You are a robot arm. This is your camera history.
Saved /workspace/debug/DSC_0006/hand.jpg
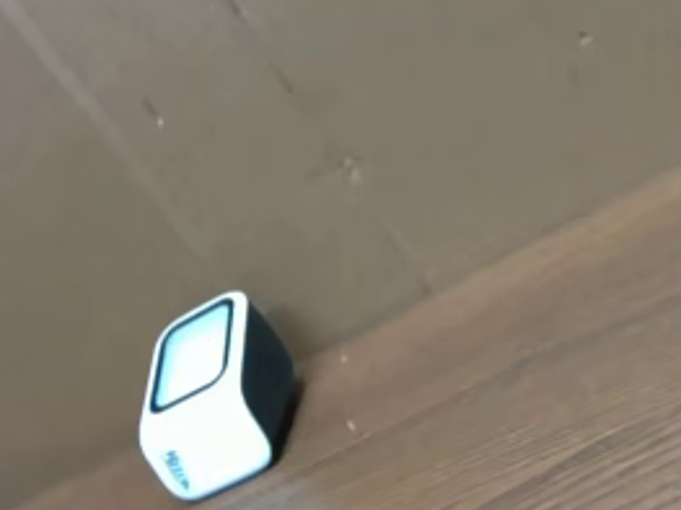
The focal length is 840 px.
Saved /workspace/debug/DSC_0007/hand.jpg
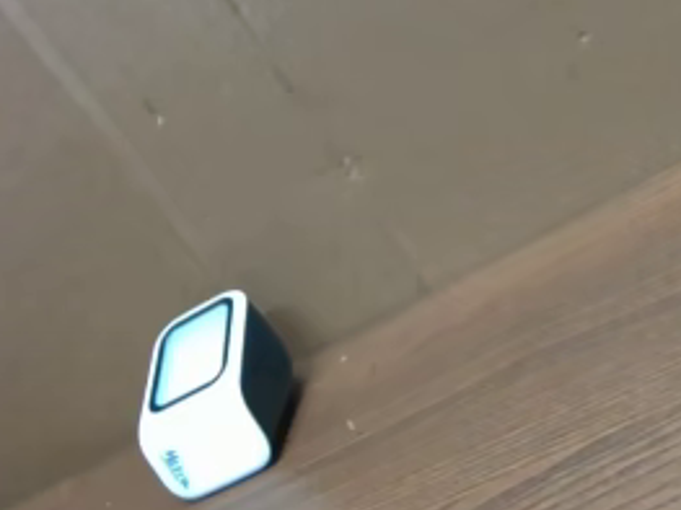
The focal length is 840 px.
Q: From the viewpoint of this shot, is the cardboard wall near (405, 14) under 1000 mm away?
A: Yes.
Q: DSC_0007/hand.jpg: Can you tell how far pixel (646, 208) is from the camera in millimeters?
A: 560 mm or so.
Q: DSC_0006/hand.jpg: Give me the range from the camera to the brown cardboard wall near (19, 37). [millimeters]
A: 639 mm or so.
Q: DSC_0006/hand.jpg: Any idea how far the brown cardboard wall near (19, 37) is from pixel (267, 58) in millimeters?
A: Looks like 182 mm.
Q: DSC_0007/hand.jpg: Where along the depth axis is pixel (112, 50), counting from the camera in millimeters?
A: Roughly 629 mm from the viewpoint.
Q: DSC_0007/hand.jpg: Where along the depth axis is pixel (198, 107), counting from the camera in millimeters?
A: Approximately 636 mm.
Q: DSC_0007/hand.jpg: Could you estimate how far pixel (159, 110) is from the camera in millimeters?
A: I'd estimate 644 mm.
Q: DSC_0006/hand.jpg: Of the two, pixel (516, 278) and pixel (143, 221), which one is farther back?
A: Pixel (143, 221), it's more distant.
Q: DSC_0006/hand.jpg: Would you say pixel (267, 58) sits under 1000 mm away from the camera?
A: Yes.
